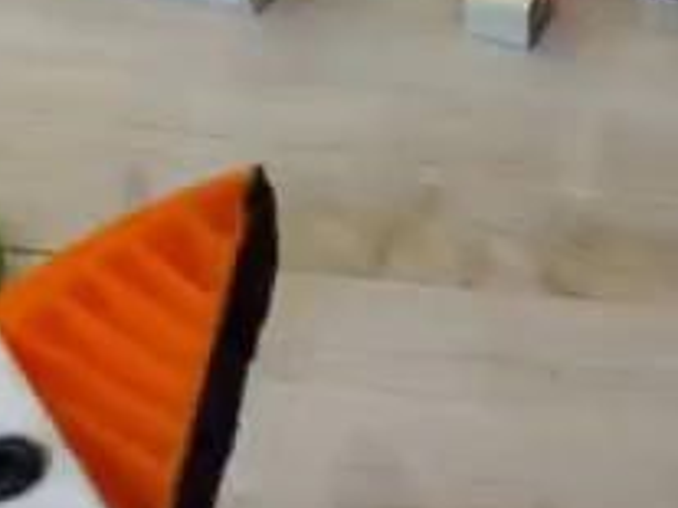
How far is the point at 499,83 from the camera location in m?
0.528

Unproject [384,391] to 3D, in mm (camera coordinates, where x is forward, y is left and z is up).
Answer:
(472, -19, -53)

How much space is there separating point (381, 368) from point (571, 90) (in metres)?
0.152

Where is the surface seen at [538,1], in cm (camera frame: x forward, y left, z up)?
(51.7, -8.8, 11.1)

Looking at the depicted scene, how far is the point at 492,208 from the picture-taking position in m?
0.501

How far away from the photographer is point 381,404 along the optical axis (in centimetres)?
47.1

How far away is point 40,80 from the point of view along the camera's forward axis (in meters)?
0.560

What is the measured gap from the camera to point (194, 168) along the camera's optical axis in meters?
0.528

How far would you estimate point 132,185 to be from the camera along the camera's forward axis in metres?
0.529

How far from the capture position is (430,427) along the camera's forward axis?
0.464 metres

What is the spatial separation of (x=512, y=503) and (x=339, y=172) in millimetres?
159

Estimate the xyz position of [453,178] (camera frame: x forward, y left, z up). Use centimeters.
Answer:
(50.9, -4.9, 3.2)

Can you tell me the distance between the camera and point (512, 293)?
0.483 metres

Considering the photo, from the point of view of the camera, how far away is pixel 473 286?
19.15 inches

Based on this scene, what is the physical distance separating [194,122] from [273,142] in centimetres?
3.7
